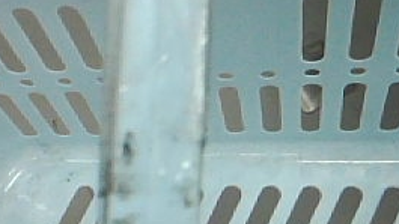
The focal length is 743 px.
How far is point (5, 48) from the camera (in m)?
0.289
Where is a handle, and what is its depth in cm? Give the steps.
Location: (155, 48)
Endpoints: (100, 181), (200, 184)
Size in the image = sqrt((200 - 100)^2 + (184 - 181)^2) = 100 px
Actual size: about 1.3 cm
Depth = focal length * actual size / size in the image = 743 * 1.3 / 100 = 9.7 cm
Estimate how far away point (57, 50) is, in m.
0.289
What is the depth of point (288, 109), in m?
0.315
